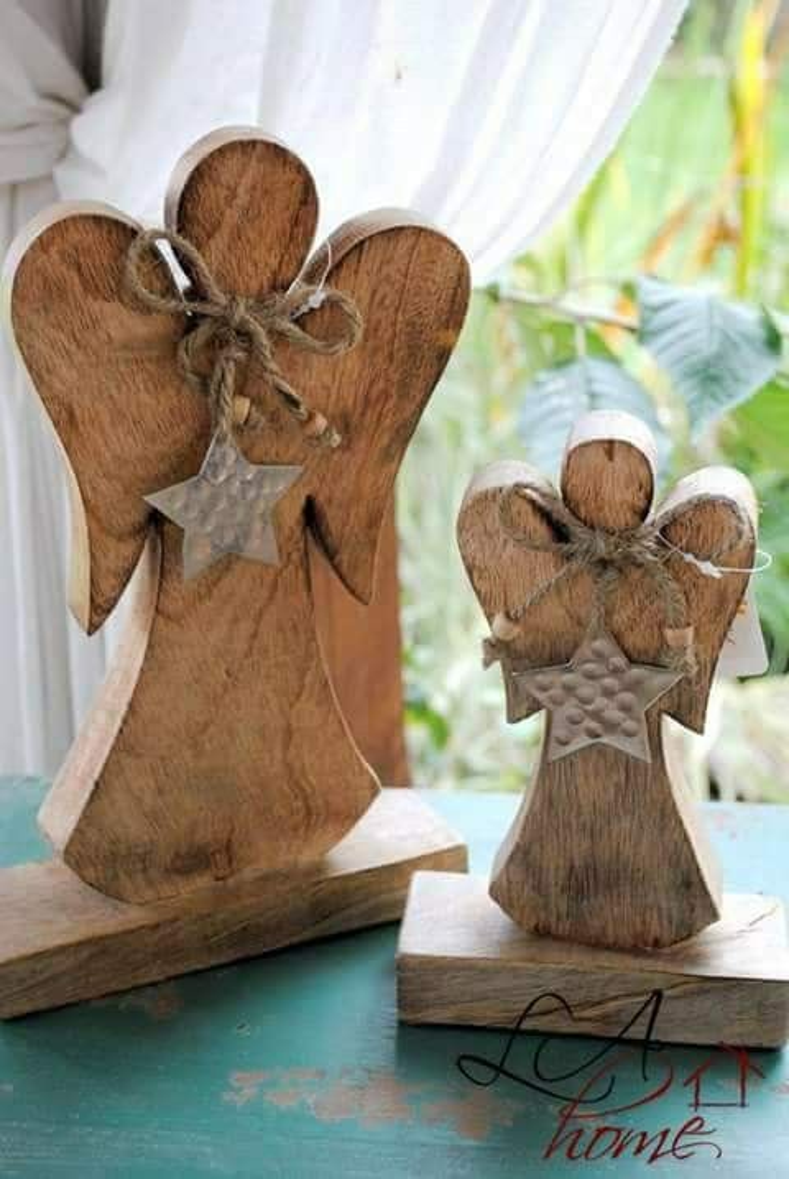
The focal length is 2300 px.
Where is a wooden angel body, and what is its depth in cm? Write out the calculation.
Position in the image: (142, 431)
Endpoints: (181, 892), (253, 135)
Span in pixels = √((253 − 181)² + (892 − 135)²) = 760 px
Actual span ≈ 28.4 cm
Depth = focal length × actual span / span in pixels = 2300 × 28.4 / 760 = 85.9 cm
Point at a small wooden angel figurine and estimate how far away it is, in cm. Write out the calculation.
Position in the image: (607, 675)
Endpoints: (607, 413), (612, 946)
Span in pixels = √((612 − 607)² + (946 − 413)²) = 533 px
Actual span ≈ 19.3 cm
Depth = focal length × actual span / span in pixels = 2300 × 19.3 / 533 = 83.3 cm
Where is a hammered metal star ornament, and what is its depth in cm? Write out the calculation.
Position in the image: (595, 698)
Endpoints: (513, 698), (681, 678)
Span in pixels = √((681 − 513)² + (698 − 678)²) = 169 px
Actual span ≈ 6.1 cm
Depth = focal length × actual span / span in pixels = 2300 × 6.1 / 169 = 83.0 cm
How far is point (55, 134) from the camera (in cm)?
100.1
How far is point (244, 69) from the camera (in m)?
0.944
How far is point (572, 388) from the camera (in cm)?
108.0
